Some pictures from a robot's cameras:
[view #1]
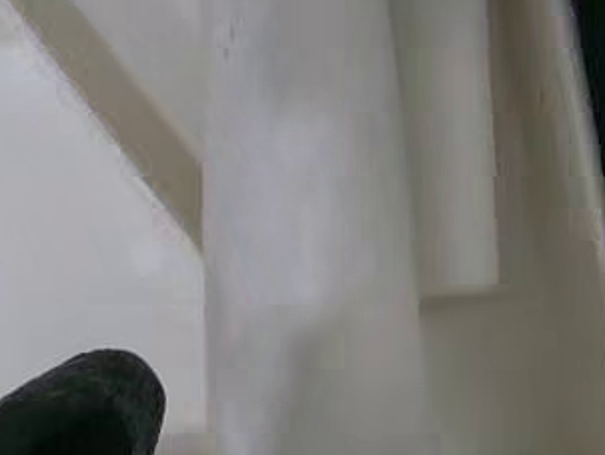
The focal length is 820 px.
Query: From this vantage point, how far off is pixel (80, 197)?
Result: 170 millimetres.
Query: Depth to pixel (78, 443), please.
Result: 78 millimetres.
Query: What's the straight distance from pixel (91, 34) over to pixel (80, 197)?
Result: 35 millimetres.
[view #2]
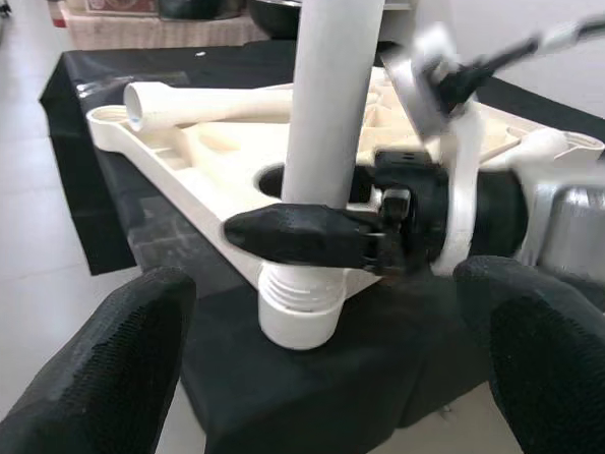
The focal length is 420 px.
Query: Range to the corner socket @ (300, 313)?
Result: 247 millimetres.
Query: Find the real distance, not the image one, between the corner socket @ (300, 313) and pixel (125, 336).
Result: 183 millimetres.
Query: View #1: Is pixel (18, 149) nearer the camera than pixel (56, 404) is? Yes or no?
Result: No.
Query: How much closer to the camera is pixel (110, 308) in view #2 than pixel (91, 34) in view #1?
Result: 103 millimetres.
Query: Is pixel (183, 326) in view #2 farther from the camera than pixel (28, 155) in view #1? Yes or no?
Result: No.
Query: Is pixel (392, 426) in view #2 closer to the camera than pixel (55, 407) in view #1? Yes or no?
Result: No.
